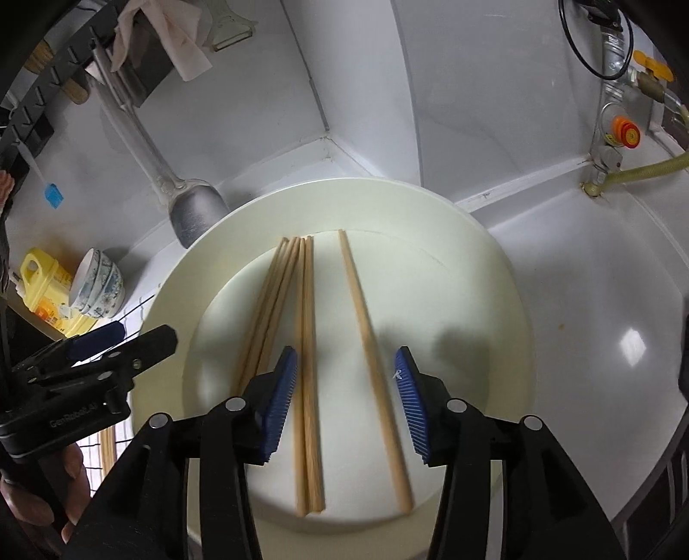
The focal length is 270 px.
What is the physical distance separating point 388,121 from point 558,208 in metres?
0.24

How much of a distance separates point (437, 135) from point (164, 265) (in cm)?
43.3

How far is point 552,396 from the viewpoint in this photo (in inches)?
5.85

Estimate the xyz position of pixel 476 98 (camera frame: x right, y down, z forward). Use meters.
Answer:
(0.098, -0.147, 0.141)

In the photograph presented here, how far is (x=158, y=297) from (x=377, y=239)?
21.1 centimetres

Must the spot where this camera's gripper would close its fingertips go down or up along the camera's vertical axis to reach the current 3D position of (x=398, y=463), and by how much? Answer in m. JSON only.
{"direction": "down", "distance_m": 0.069}

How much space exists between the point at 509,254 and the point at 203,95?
1.429ft

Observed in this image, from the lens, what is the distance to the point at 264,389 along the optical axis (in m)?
0.09

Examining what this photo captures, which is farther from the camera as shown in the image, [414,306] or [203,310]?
[203,310]

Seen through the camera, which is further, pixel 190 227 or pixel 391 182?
pixel 190 227

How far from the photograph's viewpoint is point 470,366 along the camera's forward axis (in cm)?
16.0

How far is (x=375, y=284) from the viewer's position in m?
0.21

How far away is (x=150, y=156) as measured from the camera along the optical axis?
278mm

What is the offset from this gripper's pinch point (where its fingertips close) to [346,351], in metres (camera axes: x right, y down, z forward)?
(-0.001, 0.005, 0.059)

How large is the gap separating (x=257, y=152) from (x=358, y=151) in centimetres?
17.4

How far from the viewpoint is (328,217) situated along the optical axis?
0.802 feet

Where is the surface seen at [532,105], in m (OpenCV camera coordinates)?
(0.176, -0.178, 0.154)

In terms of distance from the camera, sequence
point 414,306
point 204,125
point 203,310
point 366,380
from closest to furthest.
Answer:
point 366,380, point 414,306, point 203,310, point 204,125

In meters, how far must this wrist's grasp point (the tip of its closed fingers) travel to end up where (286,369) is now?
0.04

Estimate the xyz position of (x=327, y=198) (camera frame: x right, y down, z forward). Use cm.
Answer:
(-1.7, -8.6, 22.9)

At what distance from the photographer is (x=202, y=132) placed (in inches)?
11.71

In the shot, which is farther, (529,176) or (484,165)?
(529,176)

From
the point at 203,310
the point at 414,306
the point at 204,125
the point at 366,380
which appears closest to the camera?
the point at 366,380

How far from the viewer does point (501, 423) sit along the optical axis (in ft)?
0.23

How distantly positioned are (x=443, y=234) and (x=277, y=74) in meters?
0.33

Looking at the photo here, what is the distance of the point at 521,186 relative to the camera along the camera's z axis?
217 mm

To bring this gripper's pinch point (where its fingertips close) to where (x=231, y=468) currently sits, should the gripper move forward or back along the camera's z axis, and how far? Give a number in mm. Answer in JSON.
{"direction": "back", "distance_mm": 80}
